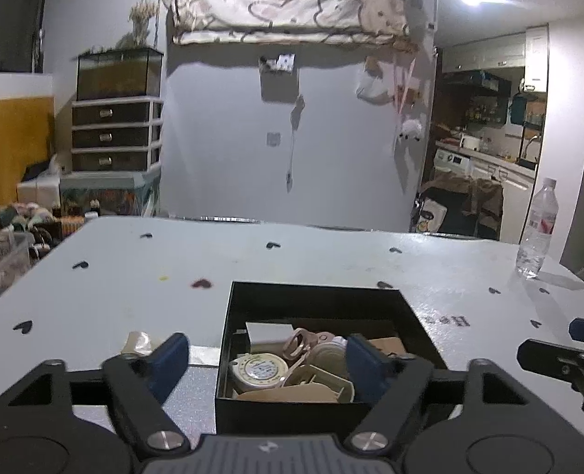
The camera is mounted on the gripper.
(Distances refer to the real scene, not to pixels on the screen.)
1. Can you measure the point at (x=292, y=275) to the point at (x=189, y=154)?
I'd say 1026 millimeters.
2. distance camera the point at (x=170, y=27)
Roughly 1175 millimeters.
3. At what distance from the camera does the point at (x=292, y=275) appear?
557 millimeters, roughly.
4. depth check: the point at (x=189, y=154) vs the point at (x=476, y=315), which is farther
The point at (x=189, y=154), it's more distant.
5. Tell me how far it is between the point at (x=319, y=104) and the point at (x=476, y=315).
Best guess: 1109 millimeters.
